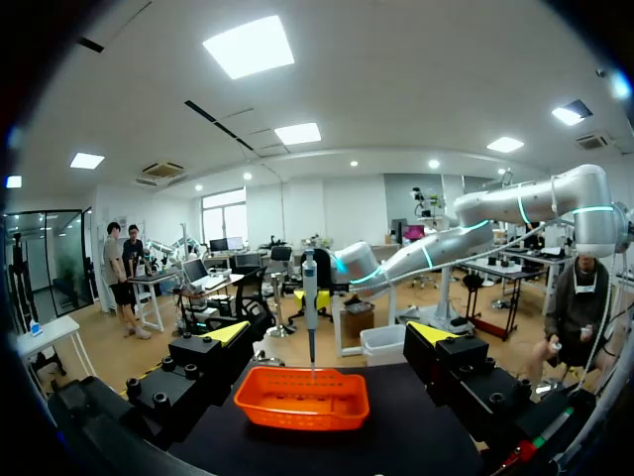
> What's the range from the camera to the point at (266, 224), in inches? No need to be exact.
206 inches.
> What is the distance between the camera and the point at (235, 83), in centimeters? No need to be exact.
137 centimeters.
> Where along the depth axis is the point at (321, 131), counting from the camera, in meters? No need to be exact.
2.78 meters.
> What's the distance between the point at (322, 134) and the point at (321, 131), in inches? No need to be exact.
5 inches.
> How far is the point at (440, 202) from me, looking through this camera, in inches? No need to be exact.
80 inches.
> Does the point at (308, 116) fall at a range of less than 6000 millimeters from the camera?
Yes.
